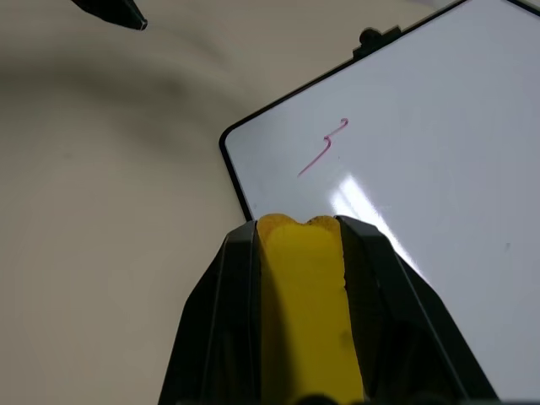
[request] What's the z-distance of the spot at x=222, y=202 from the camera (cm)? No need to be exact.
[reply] 20 centimetres
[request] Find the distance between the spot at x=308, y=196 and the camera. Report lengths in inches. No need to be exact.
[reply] 7 inches
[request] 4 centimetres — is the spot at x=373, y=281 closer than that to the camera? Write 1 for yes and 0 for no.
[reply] 0
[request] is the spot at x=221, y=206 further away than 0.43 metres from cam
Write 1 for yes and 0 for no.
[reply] 0
